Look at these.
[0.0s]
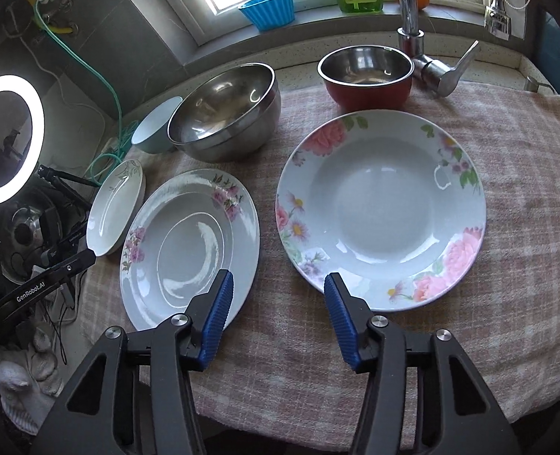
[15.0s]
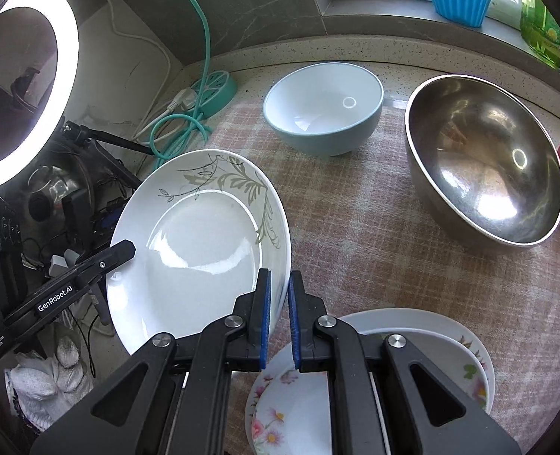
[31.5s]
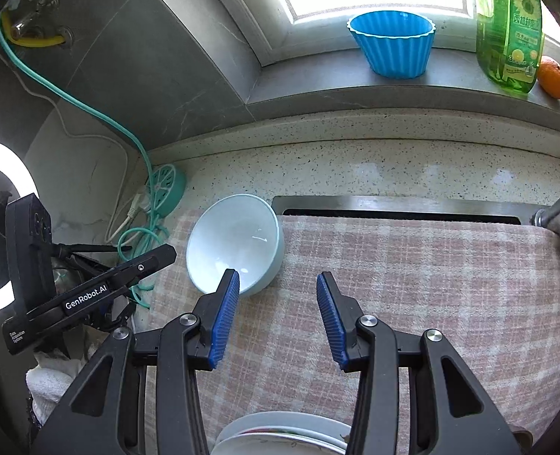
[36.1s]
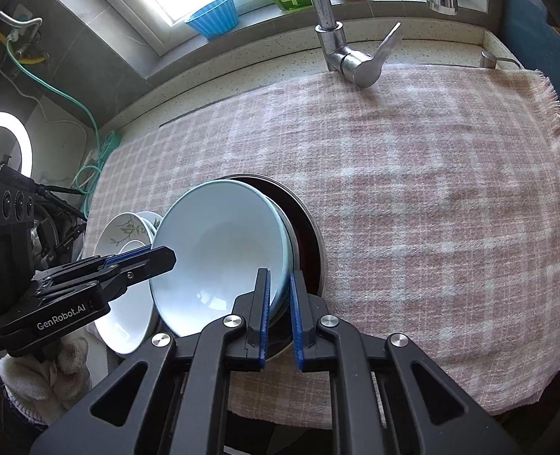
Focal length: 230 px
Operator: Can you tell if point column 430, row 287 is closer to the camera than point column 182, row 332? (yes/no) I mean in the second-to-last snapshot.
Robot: No
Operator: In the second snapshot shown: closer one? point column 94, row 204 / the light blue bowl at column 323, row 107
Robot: The light blue bowl at column 323, row 107
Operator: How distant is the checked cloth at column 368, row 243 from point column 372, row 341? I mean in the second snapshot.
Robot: 11.5 cm
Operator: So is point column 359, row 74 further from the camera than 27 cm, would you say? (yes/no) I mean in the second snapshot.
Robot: No
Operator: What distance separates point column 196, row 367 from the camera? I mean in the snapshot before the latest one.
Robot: 6.5 cm
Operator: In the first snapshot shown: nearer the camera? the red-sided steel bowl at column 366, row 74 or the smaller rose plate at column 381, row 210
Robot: The smaller rose plate
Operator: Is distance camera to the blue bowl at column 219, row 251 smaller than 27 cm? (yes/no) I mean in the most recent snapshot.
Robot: Yes
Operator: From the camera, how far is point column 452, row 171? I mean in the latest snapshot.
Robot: 17.7 cm
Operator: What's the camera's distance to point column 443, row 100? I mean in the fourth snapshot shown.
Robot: 19.6 cm
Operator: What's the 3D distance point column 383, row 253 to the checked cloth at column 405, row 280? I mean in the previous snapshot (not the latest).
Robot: 3.6 cm
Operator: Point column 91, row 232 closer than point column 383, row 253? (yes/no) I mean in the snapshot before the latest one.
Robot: No
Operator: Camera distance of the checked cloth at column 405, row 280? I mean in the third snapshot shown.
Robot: 19.5 cm
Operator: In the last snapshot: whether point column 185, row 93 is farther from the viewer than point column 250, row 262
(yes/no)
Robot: Yes
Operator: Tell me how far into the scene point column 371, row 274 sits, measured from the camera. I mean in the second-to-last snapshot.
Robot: 21.2 cm
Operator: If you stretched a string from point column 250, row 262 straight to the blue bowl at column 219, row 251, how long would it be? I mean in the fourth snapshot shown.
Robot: 2.8 cm
